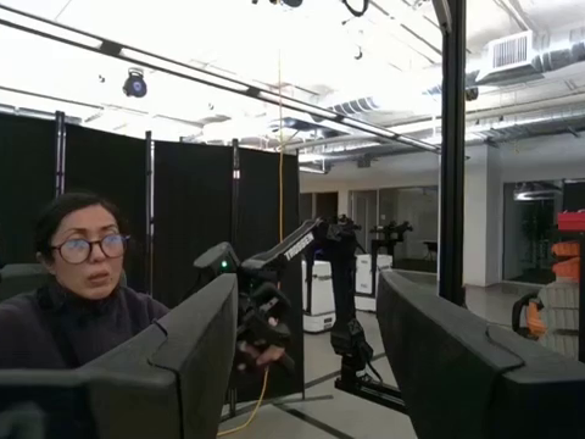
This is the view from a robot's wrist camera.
Q1. Can you estimate how far the spot at 546,105 is from the spot at 150,284, in m? Round it.
A1. around 4.6 m

Q2. need distance the spot at 268,182 to the spot at 159,209
[m] Round it.
A2. around 0.7 m

Q3. Work out which of the spot at 410,387 and the spot at 204,154 is closer to the camera.
A3. the spot at 410,387

